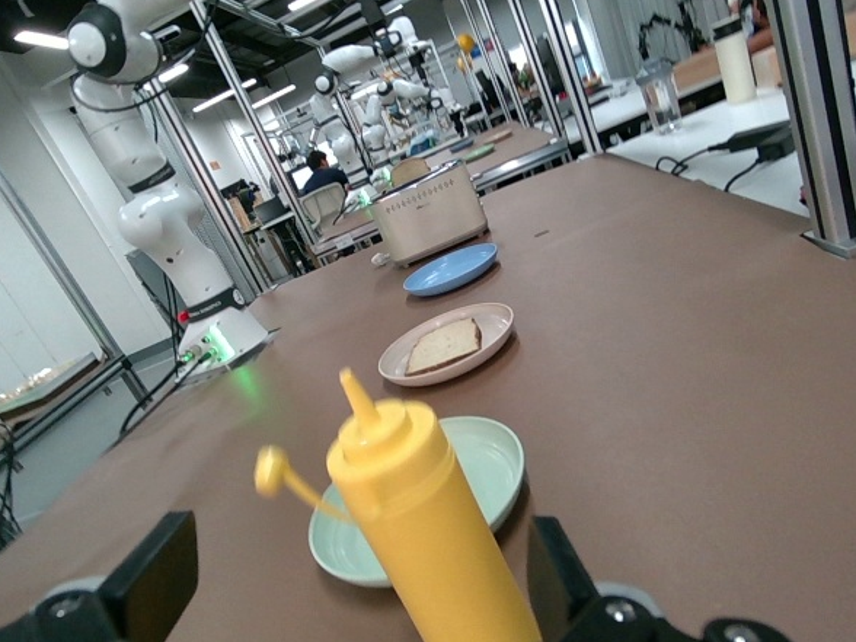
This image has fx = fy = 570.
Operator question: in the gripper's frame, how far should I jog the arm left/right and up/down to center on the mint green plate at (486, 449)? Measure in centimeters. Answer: 8.8 cm to the right, 9.7 cm down.
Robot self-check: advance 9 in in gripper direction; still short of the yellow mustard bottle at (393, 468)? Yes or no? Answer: No.
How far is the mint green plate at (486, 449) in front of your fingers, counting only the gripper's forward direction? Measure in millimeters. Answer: 340 mm.
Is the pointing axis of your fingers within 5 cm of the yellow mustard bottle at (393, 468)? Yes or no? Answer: Yes.
